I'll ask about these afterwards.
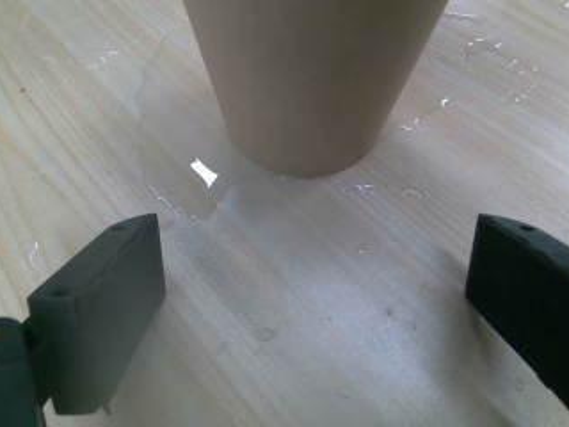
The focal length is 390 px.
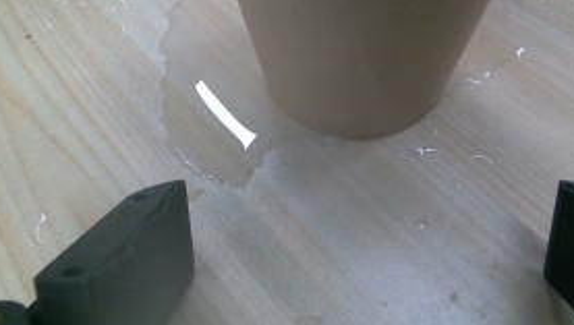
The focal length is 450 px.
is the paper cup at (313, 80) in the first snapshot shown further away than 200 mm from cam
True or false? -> False
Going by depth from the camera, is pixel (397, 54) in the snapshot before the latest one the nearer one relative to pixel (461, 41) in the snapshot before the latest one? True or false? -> True
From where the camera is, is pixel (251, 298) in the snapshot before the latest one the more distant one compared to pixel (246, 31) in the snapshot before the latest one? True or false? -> True
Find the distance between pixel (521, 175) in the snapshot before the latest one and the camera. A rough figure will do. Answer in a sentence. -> The range from the camera to pixel (521, 175) in the snapshot before the latest one is 120 mm.
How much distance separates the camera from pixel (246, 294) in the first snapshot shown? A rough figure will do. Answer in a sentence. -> Pixel (246, 294) in the first snapshot shown sits 102 mm from the camera.
